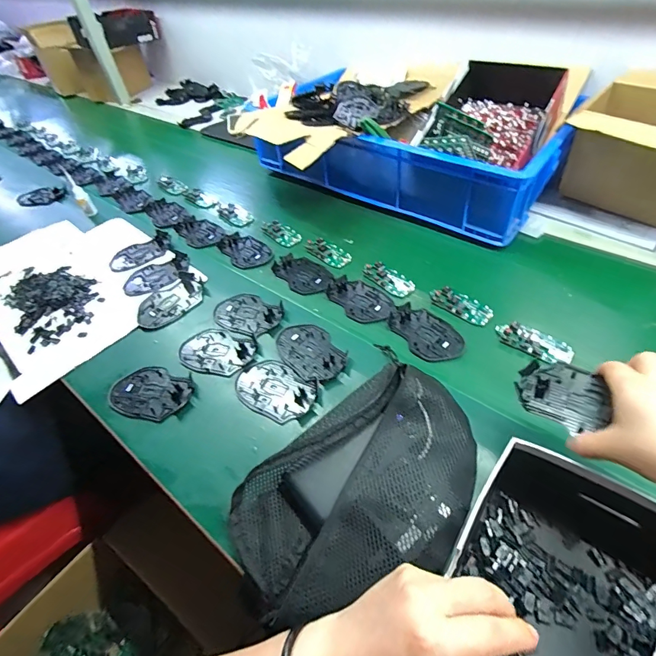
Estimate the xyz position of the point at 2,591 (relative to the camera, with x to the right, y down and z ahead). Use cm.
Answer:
(-53.2, 42.9, 69.9)

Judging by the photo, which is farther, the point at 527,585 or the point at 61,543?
the point at 61,543

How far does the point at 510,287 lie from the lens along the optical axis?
2.360 ft

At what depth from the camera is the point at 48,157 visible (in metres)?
1.116

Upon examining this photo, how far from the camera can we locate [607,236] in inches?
26.32

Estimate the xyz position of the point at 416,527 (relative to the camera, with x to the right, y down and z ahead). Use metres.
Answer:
(0.083, 0.183, 0.372)

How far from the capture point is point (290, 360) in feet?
1.819

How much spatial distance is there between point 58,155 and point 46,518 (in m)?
0.956

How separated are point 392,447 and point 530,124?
25.54 inches

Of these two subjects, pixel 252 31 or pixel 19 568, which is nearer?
pixel 19 568

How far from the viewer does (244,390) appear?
1.753ft

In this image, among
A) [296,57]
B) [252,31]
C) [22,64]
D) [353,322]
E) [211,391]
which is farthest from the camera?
[22,64]

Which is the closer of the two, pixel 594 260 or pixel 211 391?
pixel 211 391

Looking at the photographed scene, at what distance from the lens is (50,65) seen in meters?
1.379

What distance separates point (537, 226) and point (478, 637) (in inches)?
26.28

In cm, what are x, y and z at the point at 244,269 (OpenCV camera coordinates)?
(-14.9, -10.9, 71.4)

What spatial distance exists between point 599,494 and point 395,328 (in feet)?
1.036

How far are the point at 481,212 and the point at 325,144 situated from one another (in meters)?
0.302

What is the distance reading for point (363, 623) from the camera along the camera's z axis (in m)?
0.266

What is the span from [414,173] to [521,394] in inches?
18.16

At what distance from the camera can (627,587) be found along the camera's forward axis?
13.59 inches

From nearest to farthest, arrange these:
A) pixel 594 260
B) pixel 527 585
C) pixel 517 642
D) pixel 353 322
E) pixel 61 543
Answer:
pixel 517 642 → pixel 527 585 → pixel 353 322 → pixel 594 260 → pixel 61 543

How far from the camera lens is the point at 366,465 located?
41.0 cm
